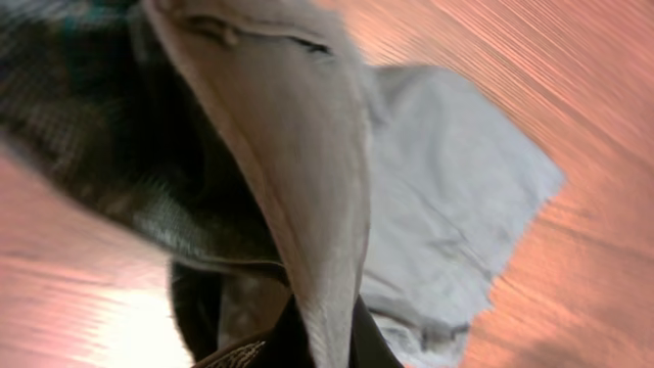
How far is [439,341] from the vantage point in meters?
0.350

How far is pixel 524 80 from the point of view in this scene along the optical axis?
36.2cm

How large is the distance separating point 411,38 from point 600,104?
25.9 centimetres

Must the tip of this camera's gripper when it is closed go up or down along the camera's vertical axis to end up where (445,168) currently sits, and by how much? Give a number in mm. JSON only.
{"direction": "up", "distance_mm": 49}

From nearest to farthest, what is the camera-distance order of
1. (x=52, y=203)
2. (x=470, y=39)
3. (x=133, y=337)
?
(x=52, y=203) < (x=133, y=337) < (x=470, y=39)

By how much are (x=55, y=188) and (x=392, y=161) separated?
0.288m

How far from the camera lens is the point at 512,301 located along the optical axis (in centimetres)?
41.3

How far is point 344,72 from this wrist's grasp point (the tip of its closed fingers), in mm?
250

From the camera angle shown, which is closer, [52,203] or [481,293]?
[52,203]

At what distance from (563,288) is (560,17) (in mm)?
332

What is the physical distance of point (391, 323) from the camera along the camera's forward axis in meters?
0.336

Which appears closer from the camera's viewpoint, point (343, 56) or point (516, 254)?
point (343, 56)

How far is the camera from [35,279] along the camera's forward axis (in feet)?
0.931

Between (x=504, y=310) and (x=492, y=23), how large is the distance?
13.25 inches

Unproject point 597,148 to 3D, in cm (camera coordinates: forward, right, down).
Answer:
(40.3, 33.1, -4.4)

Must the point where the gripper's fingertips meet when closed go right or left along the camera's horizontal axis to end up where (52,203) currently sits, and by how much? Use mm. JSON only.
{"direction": "left", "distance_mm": 231}

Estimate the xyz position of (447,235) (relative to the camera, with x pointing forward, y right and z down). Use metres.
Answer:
(0.326, 0.117, 0.050)

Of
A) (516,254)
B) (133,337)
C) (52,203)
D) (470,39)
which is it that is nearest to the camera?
(52,203)

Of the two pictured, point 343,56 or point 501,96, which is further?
point 501,96

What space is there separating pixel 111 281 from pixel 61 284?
40 millimetres

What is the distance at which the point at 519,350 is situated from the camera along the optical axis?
1.416 feet

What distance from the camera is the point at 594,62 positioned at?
1.248 ft

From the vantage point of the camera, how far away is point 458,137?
1.058 feet

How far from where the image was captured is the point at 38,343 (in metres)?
0.294

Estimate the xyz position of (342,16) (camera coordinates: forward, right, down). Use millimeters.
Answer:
(305, 14, -155)

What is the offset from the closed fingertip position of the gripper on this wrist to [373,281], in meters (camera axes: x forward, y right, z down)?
(0.230, 0.045, 0.061)

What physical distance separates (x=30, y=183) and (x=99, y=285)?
0.103 metres
